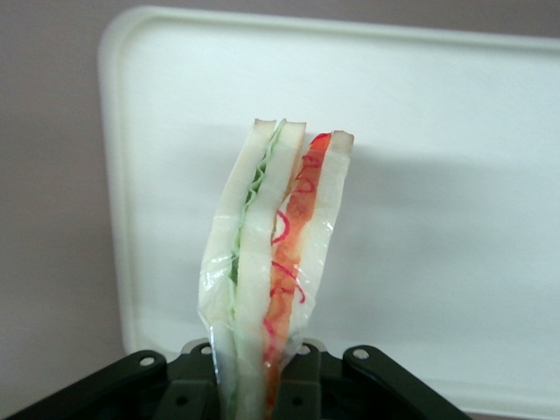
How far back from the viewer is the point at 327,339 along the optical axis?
266mm

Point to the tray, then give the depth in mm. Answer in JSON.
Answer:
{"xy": [437, 175], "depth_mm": 220}

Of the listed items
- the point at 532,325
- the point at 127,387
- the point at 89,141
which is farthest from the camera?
the point at 532,325

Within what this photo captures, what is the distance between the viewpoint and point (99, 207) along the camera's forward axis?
0.24 metres

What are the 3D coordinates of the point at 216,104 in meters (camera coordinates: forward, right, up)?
(0.213, -0.041, 0.069)

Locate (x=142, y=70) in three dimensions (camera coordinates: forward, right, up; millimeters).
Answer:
(208, -86, 89)

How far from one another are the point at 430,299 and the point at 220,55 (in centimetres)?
22.1

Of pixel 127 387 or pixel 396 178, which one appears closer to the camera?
pixel 127 387

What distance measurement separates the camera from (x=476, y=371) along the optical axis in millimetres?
268

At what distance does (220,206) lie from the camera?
0.12 meters

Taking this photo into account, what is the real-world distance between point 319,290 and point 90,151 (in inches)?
7.38

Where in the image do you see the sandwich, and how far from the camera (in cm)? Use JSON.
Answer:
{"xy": [267, 280], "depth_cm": 10.7}

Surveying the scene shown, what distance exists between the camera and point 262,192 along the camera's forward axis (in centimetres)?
12.0

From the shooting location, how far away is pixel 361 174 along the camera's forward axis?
0.731ft

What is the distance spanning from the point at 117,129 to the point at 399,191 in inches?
7.48

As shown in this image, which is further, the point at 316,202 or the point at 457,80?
the point at 457,80

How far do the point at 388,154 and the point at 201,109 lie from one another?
0.403 ft

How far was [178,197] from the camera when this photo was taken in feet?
0.77

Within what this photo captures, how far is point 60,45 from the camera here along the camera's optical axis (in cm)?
20.7
